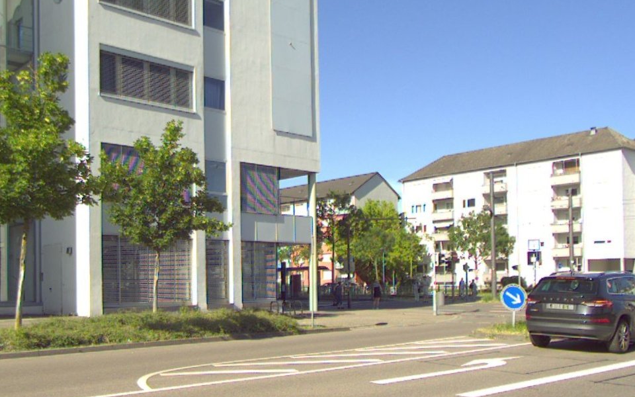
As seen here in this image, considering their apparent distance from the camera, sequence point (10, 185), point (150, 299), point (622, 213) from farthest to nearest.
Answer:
point (622, 213) > point (150, 299) > point (10, 185)

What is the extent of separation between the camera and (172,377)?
30.0 ft

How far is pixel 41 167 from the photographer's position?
47.4ft

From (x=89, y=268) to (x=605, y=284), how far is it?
56.5 ft

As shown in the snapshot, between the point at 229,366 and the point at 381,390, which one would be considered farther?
the point at 229,366

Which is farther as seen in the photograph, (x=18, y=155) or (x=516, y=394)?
(x=18, y=155)

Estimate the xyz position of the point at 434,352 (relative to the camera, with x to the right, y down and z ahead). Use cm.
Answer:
(221, 288, 1303)

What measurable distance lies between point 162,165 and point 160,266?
603cm

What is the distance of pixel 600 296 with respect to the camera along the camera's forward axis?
47.7 ft

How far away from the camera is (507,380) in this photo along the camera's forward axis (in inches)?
383

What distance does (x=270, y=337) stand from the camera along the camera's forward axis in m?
17.1

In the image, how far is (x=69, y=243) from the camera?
24.8 meters

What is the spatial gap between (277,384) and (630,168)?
7933 centimetres

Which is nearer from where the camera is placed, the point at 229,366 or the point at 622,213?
the point at 229,366

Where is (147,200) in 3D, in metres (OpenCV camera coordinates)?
(-5.75, 0.02, 21.63)

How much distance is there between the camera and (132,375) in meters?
9.20

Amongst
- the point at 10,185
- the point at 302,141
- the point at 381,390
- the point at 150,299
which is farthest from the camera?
the point at 302,141

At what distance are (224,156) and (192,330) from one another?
13.3m

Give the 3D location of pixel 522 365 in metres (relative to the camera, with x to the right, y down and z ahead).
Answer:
(3.35, 2.69, 11.43)

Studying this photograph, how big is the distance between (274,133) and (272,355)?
68.3ft

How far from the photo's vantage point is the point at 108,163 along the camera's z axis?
21.2 meters

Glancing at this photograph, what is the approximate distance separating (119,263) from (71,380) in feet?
56.2

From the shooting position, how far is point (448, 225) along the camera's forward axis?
74.4 m
